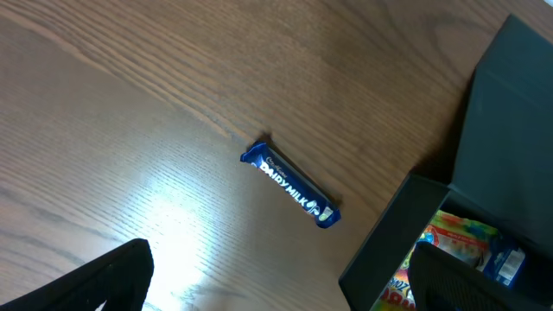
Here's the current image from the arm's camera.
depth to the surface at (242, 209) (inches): 14.5
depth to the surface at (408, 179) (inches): 14.7
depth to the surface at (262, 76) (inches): 13.6
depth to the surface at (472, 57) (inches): 14.2
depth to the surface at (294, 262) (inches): 15.0
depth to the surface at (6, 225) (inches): 13.8
